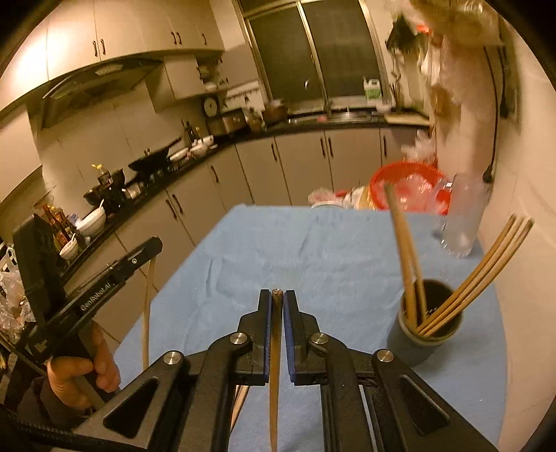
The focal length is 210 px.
Checking point column 163, row 242 against point column 202, row 332, the farther from the camera turns out to be point column 163, row 242.
Of point column 250, row 324 and point column 213, row 148, the one with the larger depth is point column 213, row 148.
The depth of point column 112, row 350 is 76.5 centimeters.
Straight-line distance, point column 112, row 350 to point column 163, row 242: 68.5 centimeters.
Measured point to point, point column 165, row 71 and point column 213, row 148 are 77.8 centimeters apart.
The estimated depth of point column 172, row 111 from the camera is 149.0 centimeters.
The camera sees point column 165, row 71 at a depth of 106.3 centimeters.
The distance of point column 172, row 111 from point column 250, row 324 is about 203.5 centimeters.
